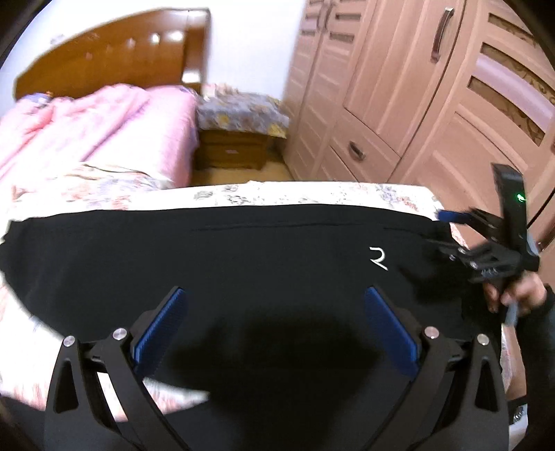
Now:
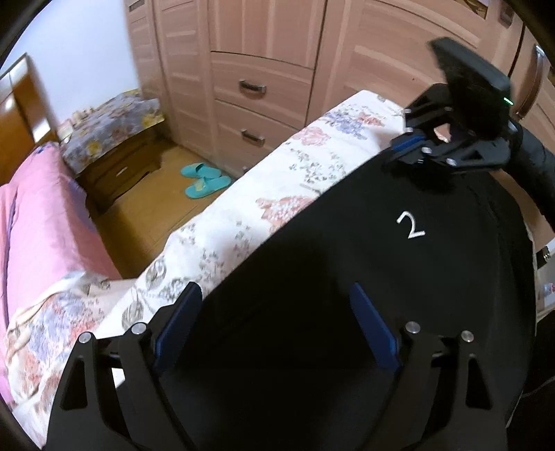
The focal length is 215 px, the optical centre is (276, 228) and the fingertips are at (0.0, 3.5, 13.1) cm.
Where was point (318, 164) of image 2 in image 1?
[348, 200]
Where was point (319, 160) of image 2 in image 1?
[351, 199]
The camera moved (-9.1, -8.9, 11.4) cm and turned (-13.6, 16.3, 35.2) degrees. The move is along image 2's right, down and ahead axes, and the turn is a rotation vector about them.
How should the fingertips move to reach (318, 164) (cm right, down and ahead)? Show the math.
Match in image 1: (348, 200)
Lens distortion: small
With the camera's turn undone = (348, 200) rotated by (13.6, -16.3, -35.2) degrees = (245, 130)
Disparity in x = 245 - 318 = -73 px
Pixels from centre = 245 - 276 = -31 px
Depth = (focal length * move right - pixels from centre * move ahead) / disparity = (215 * (-9.1) - (-31) * 11.4) / (-73) = (-1956.5 - (-353.4)) / (-73) = -1603.1 / (-73) = 22.0 cm
Right of the camera ≈ 4.6 cm
Down from the camera ≈ -6.9 cm
Offset = (right, down, depth) - fingertips = (4.6, -6.9, 22.0) - (0.0, 3.5, 13.1) = (4.6, -10.4, 8.9) cm
Between the fingers? no
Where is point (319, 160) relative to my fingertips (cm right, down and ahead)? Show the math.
Match in image 1: (351, 199)
Lens distortion: small
With the camera's turn undone = (351, 199) rotated by (13.6, -16.3, -35.2) degrees = (247, 128)
Disparity in x = 247 - 319 = -72 px
Pixels from centre = 247 - 276 = -29 px
Depth = (focal length * move right - pixels from centre * move ahead) / disparity = (215 * (-9.1) - (-29) * 11.4) / (-72) = (-1956.5 - (-330.6)) / (-72) = -1625.9 / (-72) = 22.6 cm
Right of the camera ≈ 4.7 cm
Down from the camera ≈ -7.6 cm
Offset = (right, down, depth) - fingertips = (4.7, -7.6, 22.6) - (0.0, 3.5, 13.1) = (4.7, -11.1, 9.5) cm
Between the fingers? no
